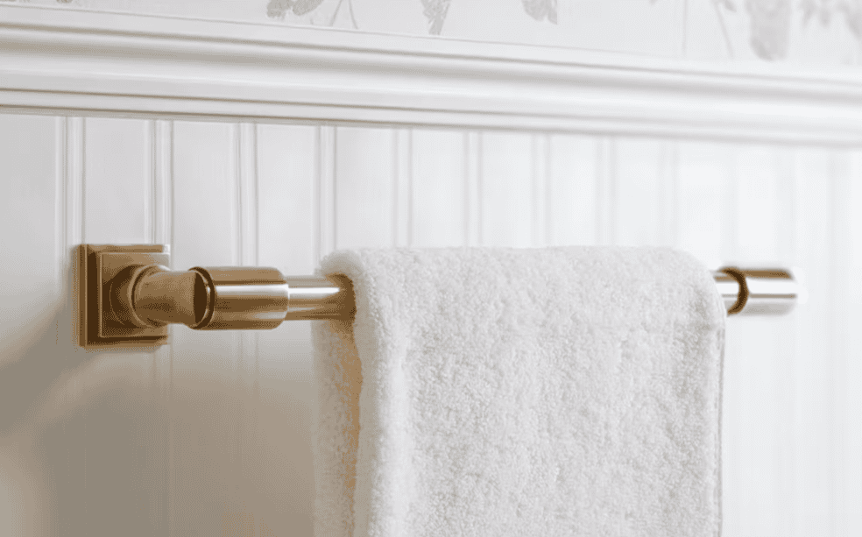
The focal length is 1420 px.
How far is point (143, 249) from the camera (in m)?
0.83
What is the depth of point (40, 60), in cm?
80.4
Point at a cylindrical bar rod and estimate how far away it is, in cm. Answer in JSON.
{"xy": [335, 296], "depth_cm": 76.1}
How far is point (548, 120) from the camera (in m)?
0.94
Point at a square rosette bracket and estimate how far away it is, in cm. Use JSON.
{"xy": [100, 294], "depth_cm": 82.0}
